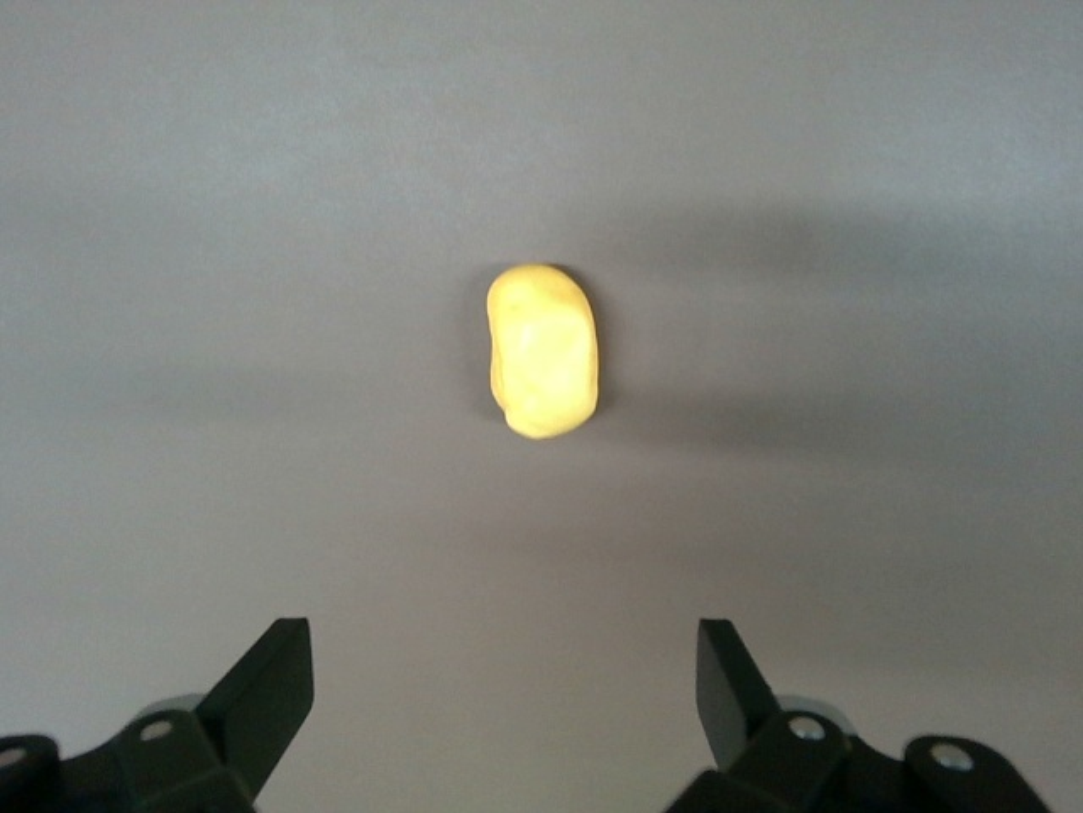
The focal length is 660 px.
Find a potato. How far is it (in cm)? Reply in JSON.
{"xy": [542, 351], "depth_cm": 32.1}
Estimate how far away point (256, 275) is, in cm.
37.0
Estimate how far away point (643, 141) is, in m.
0.331
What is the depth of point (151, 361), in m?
0.392
